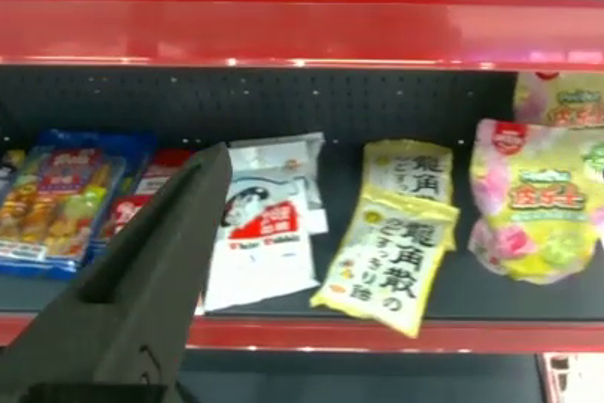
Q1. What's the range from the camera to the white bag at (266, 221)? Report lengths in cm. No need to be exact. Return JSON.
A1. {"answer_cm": 63}

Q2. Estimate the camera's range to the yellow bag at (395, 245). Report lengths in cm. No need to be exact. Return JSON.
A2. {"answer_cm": 63}

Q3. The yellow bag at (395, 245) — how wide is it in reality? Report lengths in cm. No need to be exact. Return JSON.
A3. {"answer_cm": 12}

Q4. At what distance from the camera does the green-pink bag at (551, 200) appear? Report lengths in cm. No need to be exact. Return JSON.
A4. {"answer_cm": 55}

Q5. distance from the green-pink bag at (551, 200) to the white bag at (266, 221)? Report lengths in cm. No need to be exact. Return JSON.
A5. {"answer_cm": 35}

